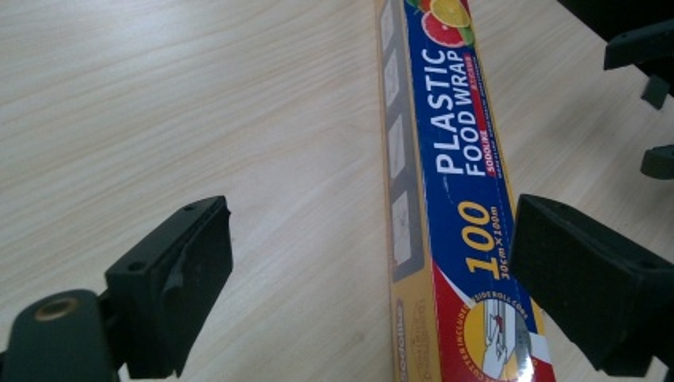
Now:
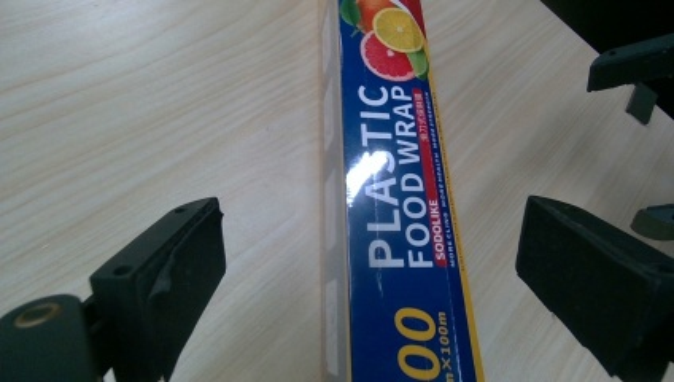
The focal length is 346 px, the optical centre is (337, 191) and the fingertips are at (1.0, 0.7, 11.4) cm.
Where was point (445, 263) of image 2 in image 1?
[495, 174]
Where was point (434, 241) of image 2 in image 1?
[485, 158]
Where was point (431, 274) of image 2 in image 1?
[484, 181]
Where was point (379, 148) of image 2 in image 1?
[440, 92]
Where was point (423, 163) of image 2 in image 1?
[474, 105]
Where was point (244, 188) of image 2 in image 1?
[319, 135]
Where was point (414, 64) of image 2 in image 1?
[463, 36]
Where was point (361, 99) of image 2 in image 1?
[424, 58]
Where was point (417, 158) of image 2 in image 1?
[469, 101]
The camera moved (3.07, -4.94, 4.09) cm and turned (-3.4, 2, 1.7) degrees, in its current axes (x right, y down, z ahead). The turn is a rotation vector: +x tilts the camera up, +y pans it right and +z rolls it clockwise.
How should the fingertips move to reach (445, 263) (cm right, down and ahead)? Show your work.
Same point in image 1: (495, 174)
Lens distortion: small
Without the rotation = (495, 174) rotated by (3.4, -2, -1.7) degrees = (481, 149)
Disparity in y = 149 − 263 = -114 px
Pixels from centre = 149 − 191 = -42 px
Depth = (focal length × move down − pixels from centre × move ahead) / disparity = (346 × (-4.94) − (-42) × 4.09) / (-114) = (-1709.24 − (-171.78)) / (-114) = -1537.46 / (-114) = 13.5 cm
Right of the camera = (x − centre x) × depth / focal length = (445 − 337) × 13.5 / 346 = 4.2 cm
Down from the camera = (y − centre y) × depth / focal length = (263 − 191) × 13.5 / 346 = 2.8 cm
Offset = (right, down, depth) − fingertips = (4.2, 2.8, 13.5) − (1.0, 0.7, 11.4) = (3.2, 2.1, 2.1) cm
Between the fingers? no
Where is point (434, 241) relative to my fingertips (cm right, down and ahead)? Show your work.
Same point in image 1: (485, 158)
Lens distortion: small
Without the rotation = (485, 158) rotated by (3.4, -2, -1.7) degrees = (471, 134)
Disparity in y = 134 − 241 = -107 px
Pixels from centre = 134 − 191 = -57 px
Depth = (focal length × move down − pixels from centre × move ahead) / disparity = (346 × (-4.94) − (-57) × 4.09) / (-107) = (-1709.24 − (-233.13)) / (-107) = -1476.11 / (-107) = 13.8 cm
Right of the camera = (x − centre x) × depth / focal length = (434 − 337) × 13.8 / 346 = 3.9 cm
Down from the camera = (y − centre y) × depth / focal length = (241 − 191) × 13.8 / 346 = 2.0 cm
Offset = (right, down, depth) − fingertips = (3.9, 2.0, 13.8) − (1.0, 0.7, 11.4) = (2.9, 1.3, 2.4) cm
Between the fingers? no
